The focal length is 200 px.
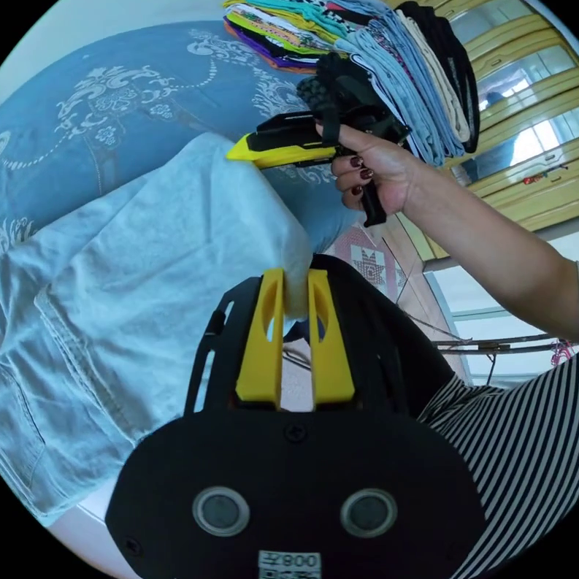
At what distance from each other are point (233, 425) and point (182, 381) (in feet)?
0.69

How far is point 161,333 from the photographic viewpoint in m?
0.21

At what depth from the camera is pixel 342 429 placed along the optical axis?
1.91 inches

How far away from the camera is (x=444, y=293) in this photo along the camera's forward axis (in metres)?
1.80

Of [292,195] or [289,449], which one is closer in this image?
[289,449]

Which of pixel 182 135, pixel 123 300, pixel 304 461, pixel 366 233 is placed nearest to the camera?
pixel 304 461

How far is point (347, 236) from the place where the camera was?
52.82 inches

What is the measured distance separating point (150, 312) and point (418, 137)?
665mm

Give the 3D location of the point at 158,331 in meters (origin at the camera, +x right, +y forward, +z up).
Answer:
(-0.157, 0.215, -0.051)

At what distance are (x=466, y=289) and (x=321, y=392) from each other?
231.9 cm

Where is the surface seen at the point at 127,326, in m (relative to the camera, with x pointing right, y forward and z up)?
(-0.196, 0.202, -0.046)

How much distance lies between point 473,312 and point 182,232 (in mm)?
2603

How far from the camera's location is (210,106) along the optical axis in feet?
1.06

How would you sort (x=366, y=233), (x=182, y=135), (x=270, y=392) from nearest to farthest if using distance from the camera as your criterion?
(x=270, y=392) → (x=182, y=135) → (x=366, y=233)

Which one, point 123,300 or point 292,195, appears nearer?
point 123,300

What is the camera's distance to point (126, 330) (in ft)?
0.66

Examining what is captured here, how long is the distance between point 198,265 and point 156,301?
0.07m

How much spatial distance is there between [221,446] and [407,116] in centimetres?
64.1

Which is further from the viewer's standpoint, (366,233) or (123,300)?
(366,233)

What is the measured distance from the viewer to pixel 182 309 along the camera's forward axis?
0.23 metres

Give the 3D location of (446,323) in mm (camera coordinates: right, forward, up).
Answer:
(1843, 1973, -426)

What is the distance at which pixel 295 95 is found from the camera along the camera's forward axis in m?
0.45

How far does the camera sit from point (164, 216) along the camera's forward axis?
0.754ft
